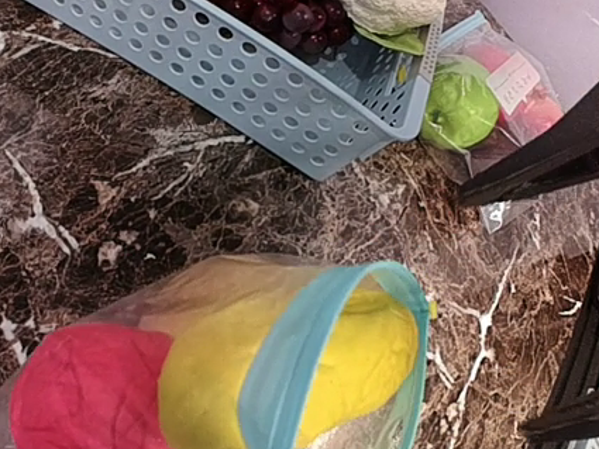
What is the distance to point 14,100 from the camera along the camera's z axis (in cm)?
24.0

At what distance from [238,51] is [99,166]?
10.0cm

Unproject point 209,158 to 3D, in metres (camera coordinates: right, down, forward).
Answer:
(-0.055, -0.041, 0.293)

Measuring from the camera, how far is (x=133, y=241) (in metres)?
0.250

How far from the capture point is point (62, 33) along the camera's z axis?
0.269 metres

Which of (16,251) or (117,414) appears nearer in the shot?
(117,414)

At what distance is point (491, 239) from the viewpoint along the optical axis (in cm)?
41.1

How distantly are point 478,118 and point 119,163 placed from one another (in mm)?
261

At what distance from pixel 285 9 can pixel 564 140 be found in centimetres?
22.5

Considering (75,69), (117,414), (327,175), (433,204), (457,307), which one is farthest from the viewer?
(433,204)

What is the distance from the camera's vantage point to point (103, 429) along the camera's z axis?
0.412ft

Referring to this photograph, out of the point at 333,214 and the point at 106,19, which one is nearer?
the point at 106,19

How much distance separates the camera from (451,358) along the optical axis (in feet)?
1.111

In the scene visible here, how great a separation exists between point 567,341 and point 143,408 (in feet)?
1.457

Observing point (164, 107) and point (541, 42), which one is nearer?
point (164, 107)

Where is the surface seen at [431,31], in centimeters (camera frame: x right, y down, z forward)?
(9.7, -13.9, 32.3)

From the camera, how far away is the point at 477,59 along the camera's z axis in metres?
0.371

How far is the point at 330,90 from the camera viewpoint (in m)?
0.245

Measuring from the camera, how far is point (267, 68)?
0.251 meters

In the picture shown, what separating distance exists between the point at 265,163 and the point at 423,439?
21.5cm

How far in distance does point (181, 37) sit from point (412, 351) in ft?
0.665

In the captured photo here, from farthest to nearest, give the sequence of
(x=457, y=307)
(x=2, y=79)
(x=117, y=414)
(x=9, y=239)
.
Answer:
(x=457, y=307), (x=2, y=79), (x=9, y=239), (x=117, y=414)

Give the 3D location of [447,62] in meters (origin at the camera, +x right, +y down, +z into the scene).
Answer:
(0.119, -0.129, 0.360)
